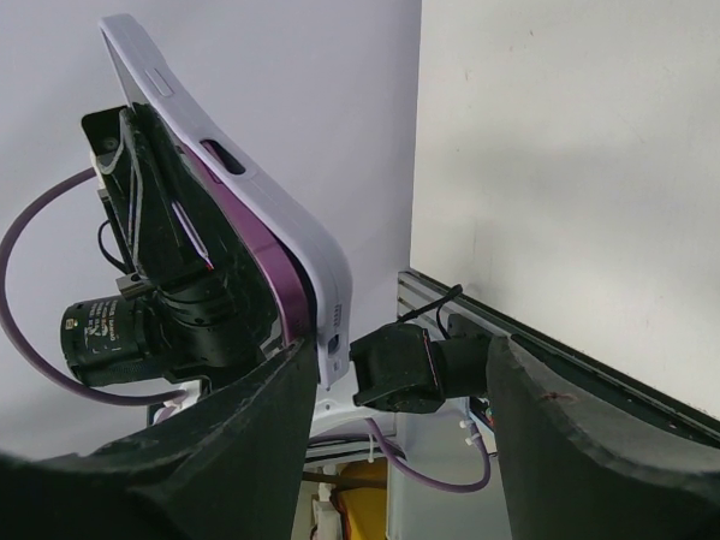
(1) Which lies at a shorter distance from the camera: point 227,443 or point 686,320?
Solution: point 227,443
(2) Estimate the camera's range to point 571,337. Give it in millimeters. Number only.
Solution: 416
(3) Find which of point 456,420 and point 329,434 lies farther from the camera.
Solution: point 329,434
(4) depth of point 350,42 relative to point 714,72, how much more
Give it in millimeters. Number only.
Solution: 458
